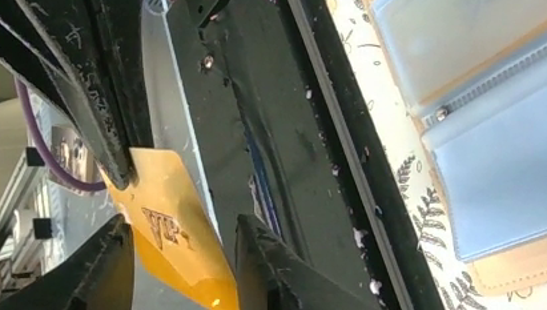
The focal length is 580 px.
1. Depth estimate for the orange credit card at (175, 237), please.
approx. 157 mm
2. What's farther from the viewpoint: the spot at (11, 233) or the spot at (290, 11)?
the spot at (11, 233)
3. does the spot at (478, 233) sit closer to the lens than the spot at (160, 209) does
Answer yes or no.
no
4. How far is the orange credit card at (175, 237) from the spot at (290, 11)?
approx. 233 mm
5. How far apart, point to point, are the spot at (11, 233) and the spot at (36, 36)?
approx. 836 mm
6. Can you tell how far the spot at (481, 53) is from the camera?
approx. 246 mm
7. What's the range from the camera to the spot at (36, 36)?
approx. 155 mm
